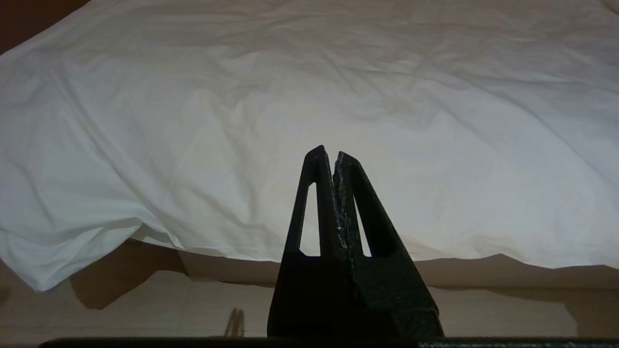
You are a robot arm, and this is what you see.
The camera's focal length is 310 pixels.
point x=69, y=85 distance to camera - 44 centimeters
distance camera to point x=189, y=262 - 77 centimeters
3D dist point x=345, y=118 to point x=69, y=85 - 40 centimeters
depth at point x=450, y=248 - 48 centimeters
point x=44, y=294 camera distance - 79 centimeters
